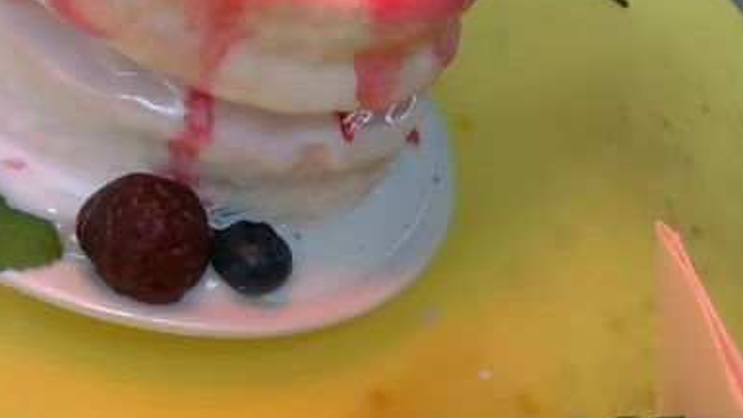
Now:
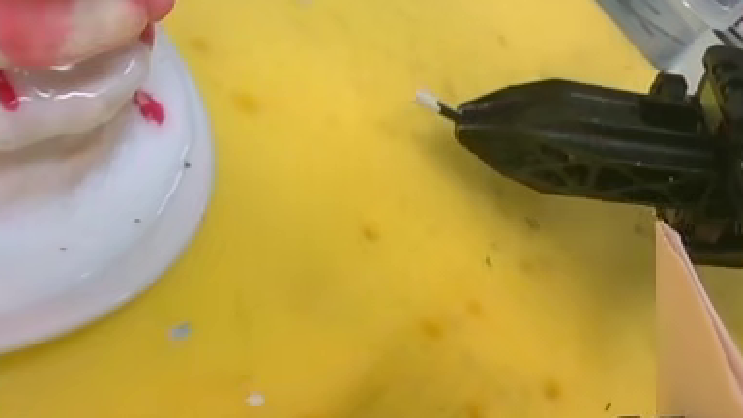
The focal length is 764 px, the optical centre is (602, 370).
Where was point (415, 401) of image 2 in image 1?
[604, 383]
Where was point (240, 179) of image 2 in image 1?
[466, 189]
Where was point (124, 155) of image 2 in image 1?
[395, 172]
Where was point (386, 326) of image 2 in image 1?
[580, 317]
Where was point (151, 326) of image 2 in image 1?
[410, 310]
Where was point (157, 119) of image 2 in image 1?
[415, 141]
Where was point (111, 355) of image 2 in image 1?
[384, 332]
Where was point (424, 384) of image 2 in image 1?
[611, 369]
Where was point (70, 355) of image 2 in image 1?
[357, 331]
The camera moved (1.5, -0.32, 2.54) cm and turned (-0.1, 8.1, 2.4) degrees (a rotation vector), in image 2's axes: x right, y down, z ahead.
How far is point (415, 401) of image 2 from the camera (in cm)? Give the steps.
In image 1: (604, 383)
Lens distortion: small
Corrected for the turn = (604, 383) rotated by (0.1, -8.1, -2.4) degrees = (496, 384)
Disparity in x = 496 - 415 = 81 px
Pixels from centre = 496 - 602 = -106 px
Depth = (focal length * move right - pixels from centre * move ahead) / disparity = (764 * 1.5 - (-106) * 2.54) / 81 = (1146 - (-269.24)) / 81 = 1415.24 / 81 = 17.5 cm
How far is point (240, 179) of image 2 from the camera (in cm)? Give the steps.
In image 1: (466, 189)
Lens distortion: small
Corrected for the turn = (466, 189) rotated by (0.1, -8.1, -2.4) degrees = (343, 189)
Disparity in x = 343 - 240 = 103 px
Pixels from centre = 343 - 602 = -259 px
Depth = (focal length * move right - pixels from centre * move ahead) / disparity = (764 * 1.5 - (-259) * 2.54) / 103 = (1146 - (-657.86)) / 103 = 1803.86 / 103 = 17.5 cm
